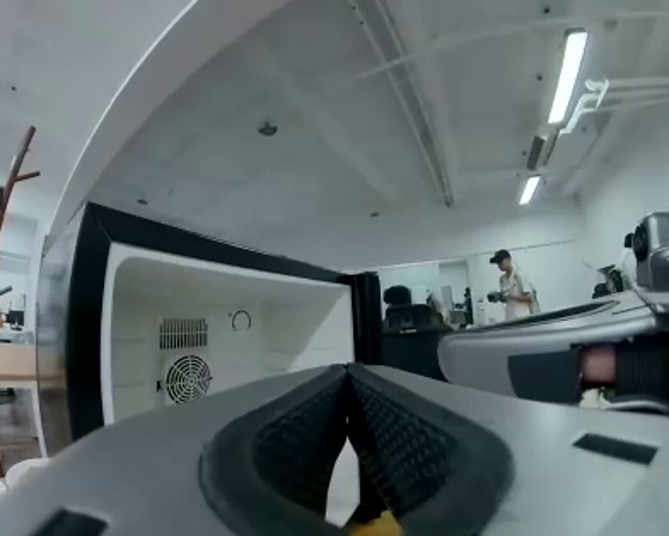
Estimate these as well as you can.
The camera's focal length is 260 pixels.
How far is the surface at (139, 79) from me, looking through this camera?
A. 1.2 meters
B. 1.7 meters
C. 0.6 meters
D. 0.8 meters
D
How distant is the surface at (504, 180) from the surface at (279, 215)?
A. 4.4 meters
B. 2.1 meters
A
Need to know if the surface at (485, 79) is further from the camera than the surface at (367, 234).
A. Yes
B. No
B
